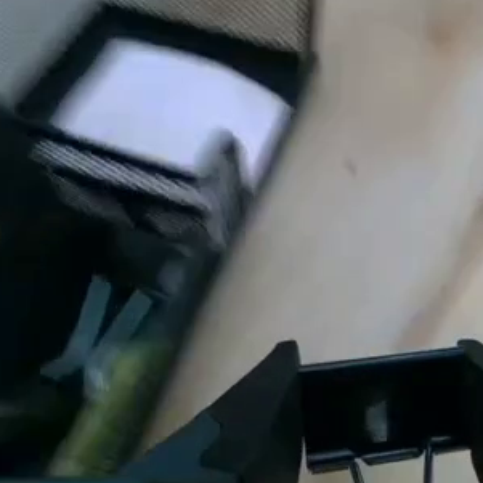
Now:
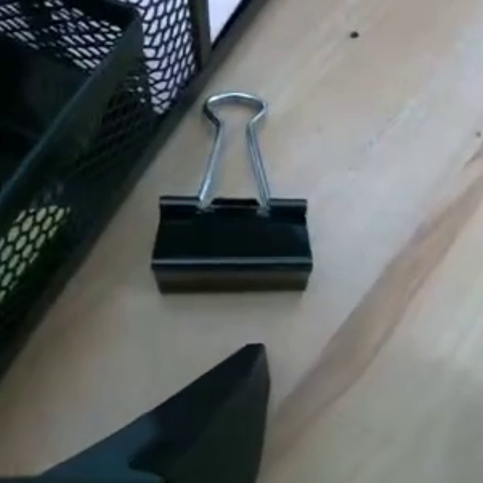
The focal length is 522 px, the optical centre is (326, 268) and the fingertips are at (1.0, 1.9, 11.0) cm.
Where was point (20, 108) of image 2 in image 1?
[120, 267]
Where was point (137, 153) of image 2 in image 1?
[203, 288]
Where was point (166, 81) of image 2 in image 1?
[223, 231]
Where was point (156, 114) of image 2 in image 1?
[217, 253]
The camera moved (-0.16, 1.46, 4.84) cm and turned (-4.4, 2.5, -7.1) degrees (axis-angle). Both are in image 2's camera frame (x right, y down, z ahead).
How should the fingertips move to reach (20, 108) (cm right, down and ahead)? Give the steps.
Same point in image 1: (120, 267)
Lens distortion: small
Without the rotation = (120, 267) rotated by (4.4, -2.5, 7.1) degrees = (96, 199)
Shift in y = 199 − 108 = 91 px
Pixels from centre = 199 − 268 = -69 px
Depth = (focal length × move down − pixels from centre × move ahead) / shift = (522 × 1.46 − (-69) × 4.84) / 91 = (762.12 − (-333.96)) / 91 = 1096.08 / 91 = 12.0 cm
Right of the camera = (x − centre x) × depth / focal length = (20 − 326) × 12.0 / 522 = -7.0 cm
Down from the camera = (y − centre y) × depth / focal length = (108 − 268) × 12.0 / 522 = -3.7 cm
From the fingertips = (right, down, depth) − fingertips = (-7.0, -3.7, 12.0) − (1.0, 1.9, 11.0) = (-8.0, -5.6, 1.0) cm
Between the fingers? no
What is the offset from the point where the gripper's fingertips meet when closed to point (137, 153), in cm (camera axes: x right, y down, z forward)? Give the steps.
Same point in image 1: (203, 288)
Lens distortion: small
Without the rotation = (203, 288) rotated by (4.4, -2.5, 7.1) degrees = (180, 231)
Shift in y = 231 − 153 = 78 px
Pixels from centre = 231 − 268 = -37 px
Depth = (focal length × move down − pixels from centre × move ahead) / shift = (522 × 1.46 − (-37) × 4.84) / 78 = (762.12 − (-179.08)) / 78 = 941.2 / 78 = 12.1 cm
Right of the camera = (x − centre x) × depth / focal length = (137 − 326) × 12.1 / 522 = -4.4 cm
Down from the camera = (y − centre y) × depth / focal length = (153 − 268) × 12.1 / 522 = -2.7 cm
From the fingertips = (right, down, depth) − fingertips = (-4.4, -2.7, 12.1) − (1.0, 1.9, 11.0) = (-5.4, -4.6, 1.1) cm
Between the fingers? no
